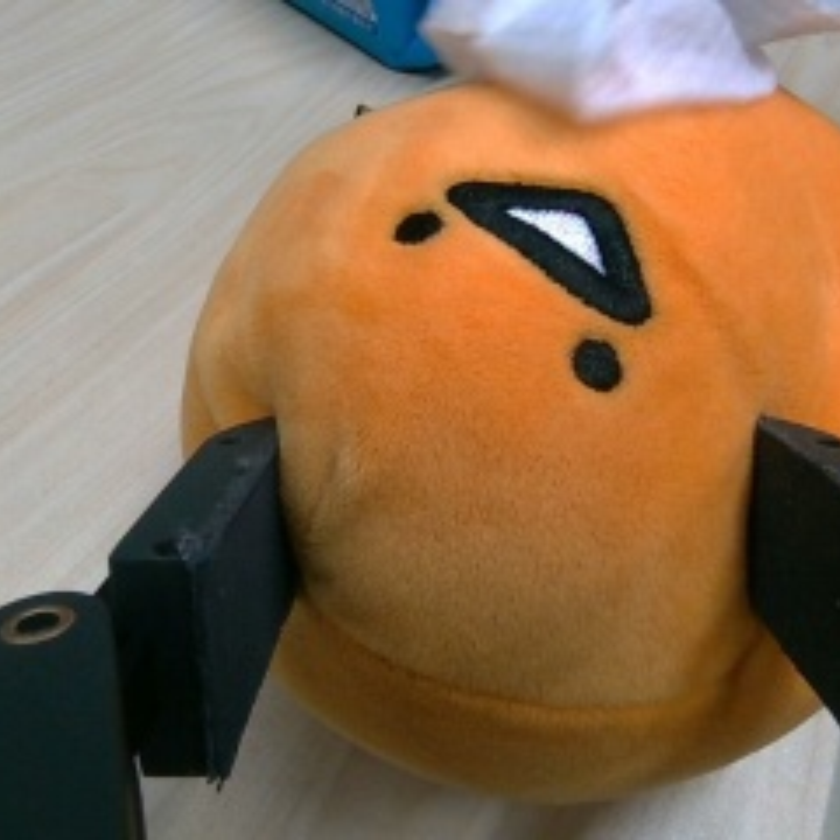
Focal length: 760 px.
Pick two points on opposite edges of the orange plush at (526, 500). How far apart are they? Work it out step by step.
True span ≈ 10.4 cm
Edge pixels: (371, 751), (778, 93)
Apparent span = sqrt((778 - 371)^2 + (751 - 93)^2) = 774 px
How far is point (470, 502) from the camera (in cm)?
8.0
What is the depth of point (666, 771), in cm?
9.4
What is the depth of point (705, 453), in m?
0.086
